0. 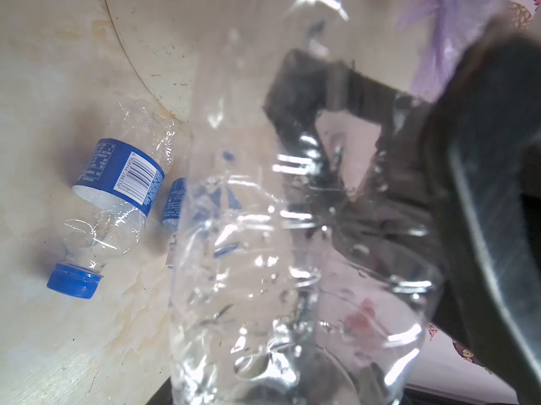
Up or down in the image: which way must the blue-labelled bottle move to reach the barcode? up
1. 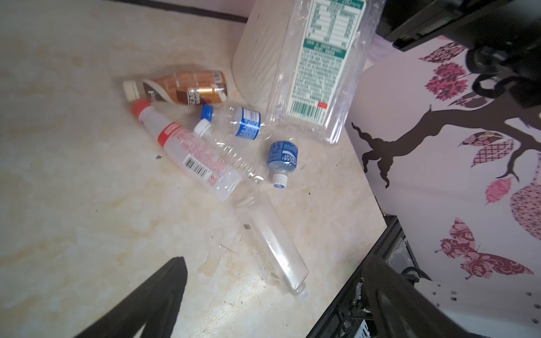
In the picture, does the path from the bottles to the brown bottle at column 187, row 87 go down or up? up
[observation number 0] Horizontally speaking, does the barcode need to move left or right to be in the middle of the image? right
